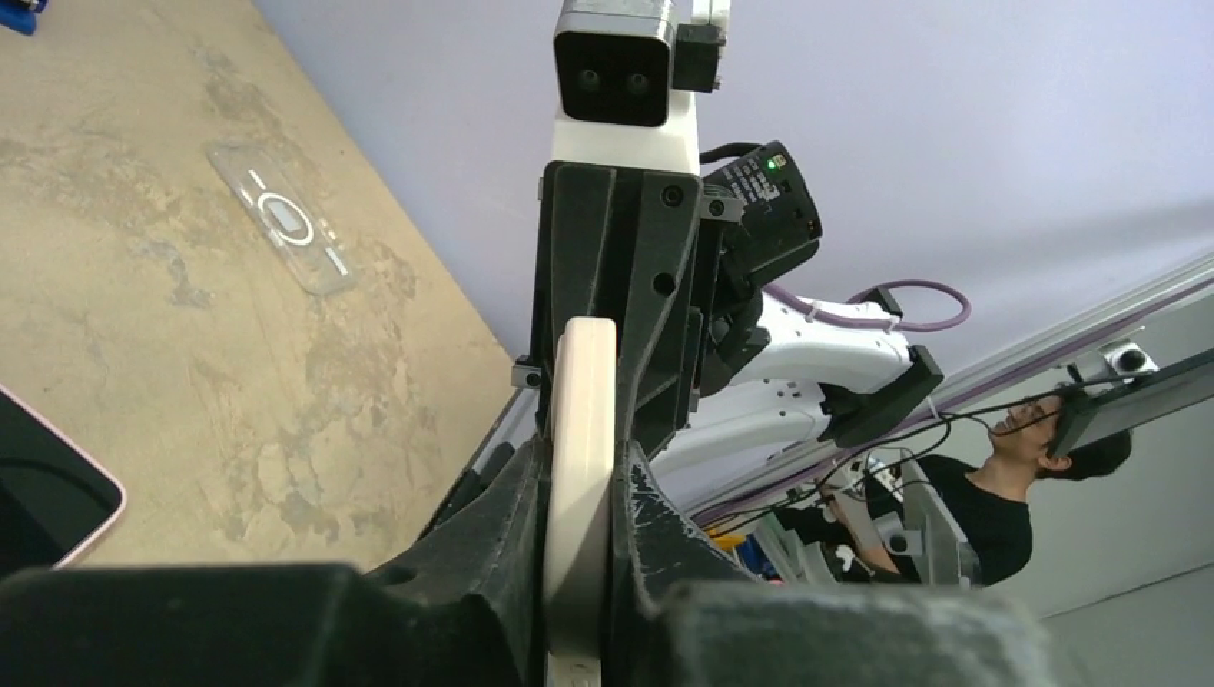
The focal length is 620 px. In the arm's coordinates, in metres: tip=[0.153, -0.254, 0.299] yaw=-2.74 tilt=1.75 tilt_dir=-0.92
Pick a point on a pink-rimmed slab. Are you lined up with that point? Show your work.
Pink-rimmed slab: pixel (35, 494)
Going straight down, the gripper lands: below the image
Error right in the image ≈ -0.066 m
Error up in the image ≈ 0.101 m
Image right, in the arm's axes = (cos(yaw), sin(yaw)) = (cos(-2.74), sin(-2.74)) = (-0.920, -0.391)
Image up, in the arm's axes = (-sin(yaw), cos(yaw)) = (0.391, -0.920)
Move = error right × image right + error up × image up = -0.066 × (-0.920, -0.391) + 0.101 × (0.391, -0.920) = (0.100, -0.067) m
Goal = tip + move = (0.153, -0.254) + (0.100, -0.067) = (0.253, -0.321) m
Distance to move = √(0.100² + (-0.067)²) = 0.120 m
Lined up (within 0.02 m)? 0.120 ≥ 0.02, so no
